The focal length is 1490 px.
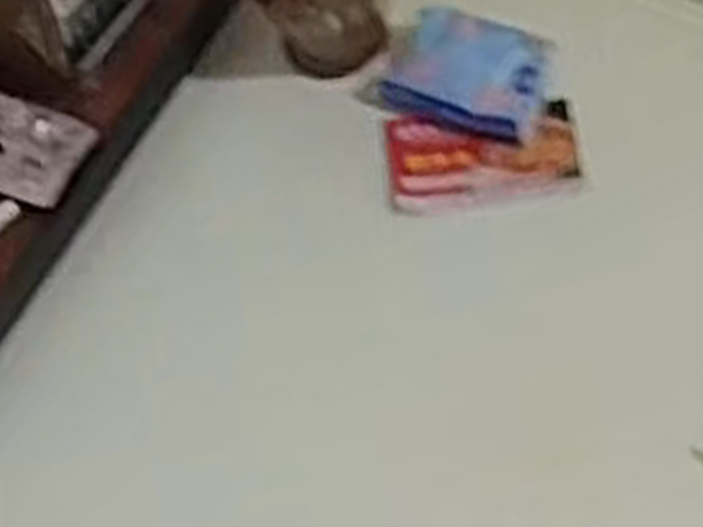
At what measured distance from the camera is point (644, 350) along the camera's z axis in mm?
667

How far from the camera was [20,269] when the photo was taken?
0.69 m

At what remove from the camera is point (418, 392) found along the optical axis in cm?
67.6

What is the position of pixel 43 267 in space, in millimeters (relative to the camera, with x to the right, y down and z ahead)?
(-147, 2, 706)

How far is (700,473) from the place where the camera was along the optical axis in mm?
640

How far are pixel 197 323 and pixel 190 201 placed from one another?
63 mm

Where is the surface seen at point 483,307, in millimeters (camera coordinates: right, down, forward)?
(61, 21, 691)

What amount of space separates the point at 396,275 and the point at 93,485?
17.0 cm

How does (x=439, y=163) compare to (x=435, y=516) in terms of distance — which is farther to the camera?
(x=439, y=163)

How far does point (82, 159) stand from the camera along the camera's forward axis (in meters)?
0.70

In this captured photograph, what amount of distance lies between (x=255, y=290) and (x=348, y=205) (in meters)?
0.06

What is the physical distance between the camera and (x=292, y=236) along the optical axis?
0.70 m

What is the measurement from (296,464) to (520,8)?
31.8 cm

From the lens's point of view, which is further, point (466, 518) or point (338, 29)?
point (338, 29)

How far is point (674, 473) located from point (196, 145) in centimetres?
27.7

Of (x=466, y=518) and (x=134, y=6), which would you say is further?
(x=134, y=6)

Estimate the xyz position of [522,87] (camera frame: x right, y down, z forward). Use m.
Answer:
(0.083, -0.085, 0.730)

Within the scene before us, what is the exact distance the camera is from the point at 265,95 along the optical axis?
0.75 meters

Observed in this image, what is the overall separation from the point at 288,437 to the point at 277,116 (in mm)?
167

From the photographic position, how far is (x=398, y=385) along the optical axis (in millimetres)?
677

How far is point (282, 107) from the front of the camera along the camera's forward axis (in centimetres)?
74.5
